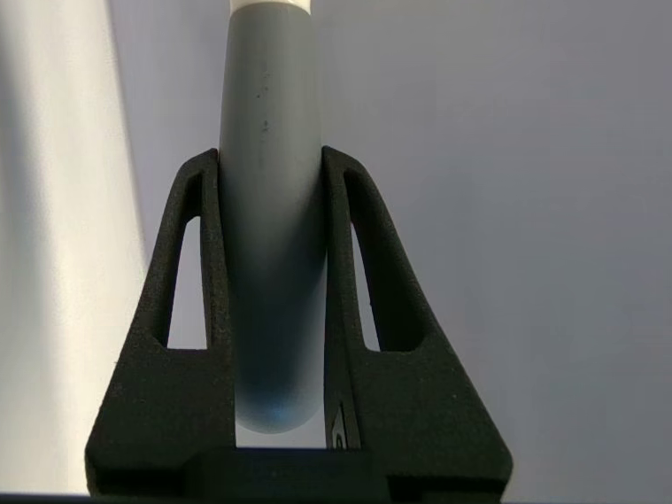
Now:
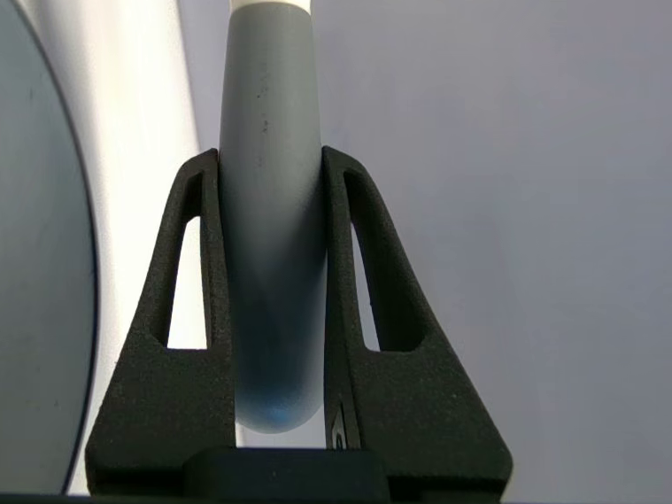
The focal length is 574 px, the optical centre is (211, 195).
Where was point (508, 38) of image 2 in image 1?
[414, 25]
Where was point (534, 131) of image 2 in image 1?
[438, 113]
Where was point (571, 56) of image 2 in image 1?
[469, 42]
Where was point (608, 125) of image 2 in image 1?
[503, 107]
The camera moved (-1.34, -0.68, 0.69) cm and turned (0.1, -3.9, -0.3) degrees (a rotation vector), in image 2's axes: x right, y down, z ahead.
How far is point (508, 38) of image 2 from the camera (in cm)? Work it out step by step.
In image 1: (414, 25)
Lens distortion: small
Without the rotation = (414, 25) rotated by (-0.1, 3.9, 0.3) degrees = (460, 23)
Shift in x = 460 − 508 = -48 px
Pixels from centre = 460 − 211 = 249 px
Depth = (focal length × move right − pixels from centre × move ahead) / shift = (574 × (-1.34) − 249 × 0.69) / (-48) = (-769.16 − 171.81) / (-48) = -940.97 / (-48) = 19.6 cm
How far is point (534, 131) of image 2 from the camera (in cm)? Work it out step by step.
In image 1: (438, 113)
Lens distortion: small
Without the rotation = (438, 113) rotated by (-0.1, 3.9, 0.3) degrees = (485, 113)
Shift in x = 485 − 534 = -49 px
Pixels from centre = 485 − 211 = 274 px
Depth = (focal length × move right − pixels from centre × move ahead) / shift = (574 × (-1.34) − 274 × 0.69) / (-49) = (-769.16 − 189.06) / (-49) = -958.22 / (-49) = 19.6 cm
